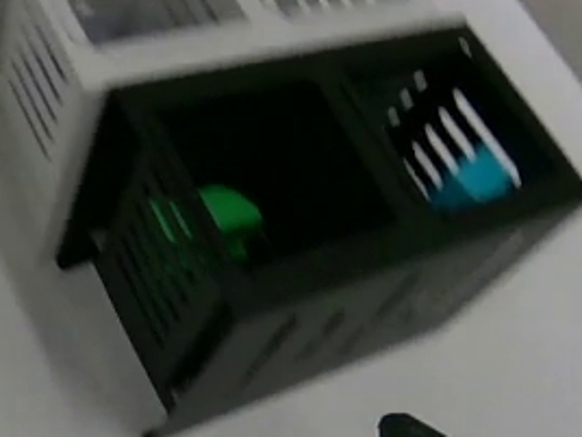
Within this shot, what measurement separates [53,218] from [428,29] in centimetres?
19.3

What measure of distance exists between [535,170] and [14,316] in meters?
0.247

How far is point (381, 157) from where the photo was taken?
0.359 m

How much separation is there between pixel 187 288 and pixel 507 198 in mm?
139

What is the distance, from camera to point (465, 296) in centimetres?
43.6

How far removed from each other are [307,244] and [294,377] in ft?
0.219

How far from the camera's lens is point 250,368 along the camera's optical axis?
0.353 metres

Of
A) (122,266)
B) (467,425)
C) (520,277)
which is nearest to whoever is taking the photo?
(122,266)

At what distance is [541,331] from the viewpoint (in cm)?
52.3

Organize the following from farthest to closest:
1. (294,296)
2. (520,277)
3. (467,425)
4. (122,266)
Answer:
(520,277) > (467,425) > (122,266) > (294,296)

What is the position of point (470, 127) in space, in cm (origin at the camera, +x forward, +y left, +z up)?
(42.8, -8.2, 4.1)

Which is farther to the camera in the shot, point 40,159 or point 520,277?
point 520,277

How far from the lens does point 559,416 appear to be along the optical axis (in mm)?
491

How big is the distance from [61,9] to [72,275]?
13.9 cm

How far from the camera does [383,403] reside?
45.1cm

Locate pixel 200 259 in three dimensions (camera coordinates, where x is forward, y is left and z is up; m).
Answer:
(0.304, 0.032, -0.015)

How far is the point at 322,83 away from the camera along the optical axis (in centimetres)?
37.0

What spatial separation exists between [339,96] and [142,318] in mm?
128

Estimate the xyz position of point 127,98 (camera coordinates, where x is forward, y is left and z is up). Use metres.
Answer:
(0.327, 0.062, 0.045)

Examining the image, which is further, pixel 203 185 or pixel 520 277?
pixel 520 277

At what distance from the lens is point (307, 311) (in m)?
0.319

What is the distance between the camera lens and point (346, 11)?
0.405 meters
